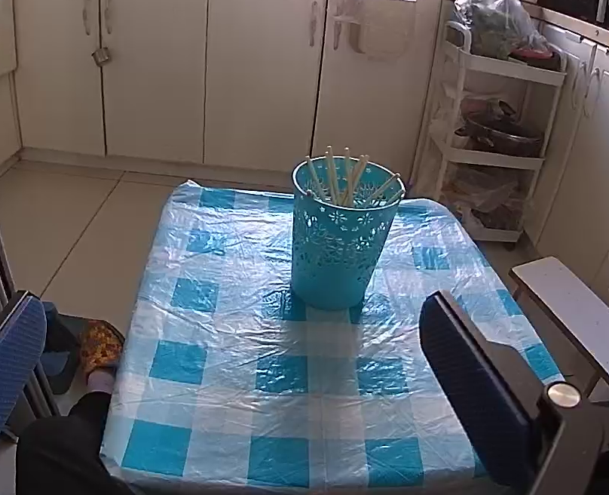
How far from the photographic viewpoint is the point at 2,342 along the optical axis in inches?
3.30

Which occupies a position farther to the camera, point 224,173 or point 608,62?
point 224,173

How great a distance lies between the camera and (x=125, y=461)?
36.7 cm

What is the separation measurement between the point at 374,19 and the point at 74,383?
1199 mm

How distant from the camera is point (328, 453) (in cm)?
41.5

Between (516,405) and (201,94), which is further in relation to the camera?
(201,94)

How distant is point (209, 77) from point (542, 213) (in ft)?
3.83

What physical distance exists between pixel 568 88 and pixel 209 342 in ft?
4.06

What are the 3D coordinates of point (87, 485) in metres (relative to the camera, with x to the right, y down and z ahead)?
(-0.174, 0.216, 0.335)

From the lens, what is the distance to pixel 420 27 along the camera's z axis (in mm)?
1308

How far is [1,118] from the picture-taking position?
1.33m

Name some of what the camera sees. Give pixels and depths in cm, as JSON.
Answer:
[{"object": "turquoise perforated flower-pattern cup", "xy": [343, 241], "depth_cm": 51.5}]

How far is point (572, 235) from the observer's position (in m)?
1.19

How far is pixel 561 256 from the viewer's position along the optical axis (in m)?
1.24

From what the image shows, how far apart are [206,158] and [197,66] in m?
0.33

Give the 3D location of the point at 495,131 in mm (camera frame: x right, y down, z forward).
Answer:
(575, -316, 1264)

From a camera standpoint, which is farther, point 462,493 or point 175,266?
point 175,266

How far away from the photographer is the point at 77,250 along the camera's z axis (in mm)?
1240
